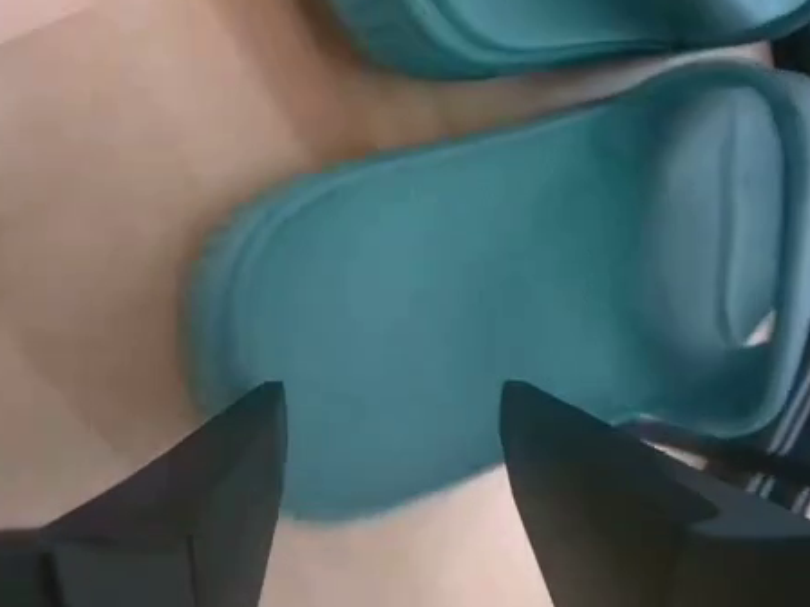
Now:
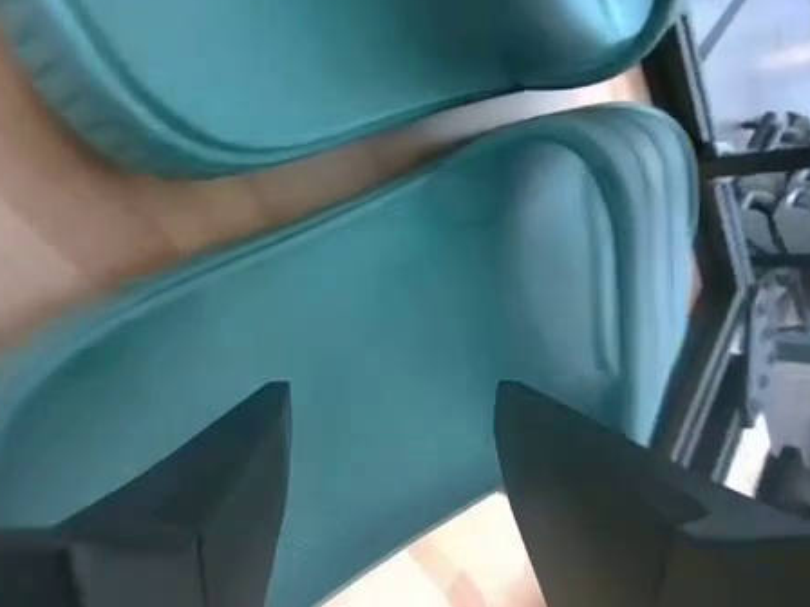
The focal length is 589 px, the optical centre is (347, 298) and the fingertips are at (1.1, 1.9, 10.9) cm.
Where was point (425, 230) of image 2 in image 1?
[585, 158]
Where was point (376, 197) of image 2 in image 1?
[555, 119]
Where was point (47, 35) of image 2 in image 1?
out of view
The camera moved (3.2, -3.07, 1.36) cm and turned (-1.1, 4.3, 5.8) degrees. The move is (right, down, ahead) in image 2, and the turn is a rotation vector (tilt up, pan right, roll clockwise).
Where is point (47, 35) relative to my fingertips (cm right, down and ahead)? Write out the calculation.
Same point in image 1: out of view, so can't triangulate
Estimated depth ≈ 9.5 cm
Right of the camera = (x − centre x) × depth ÷ focal length = (47 − 347) × 9.5 ÷ 589 = -4.8 cm
Down from the camera = (y − centre y) × depth ÷ focal length = (35 − 298) × 9.5 ÷ 589 = -4.2 cm
From the fingertips = (right, down, depth) − fingertips = (-4.8, -4.2, 9.5) − (1.1, 1.9, 10.9) = (-5.9, -6.1, -1.4) cm
Between the fingers? no
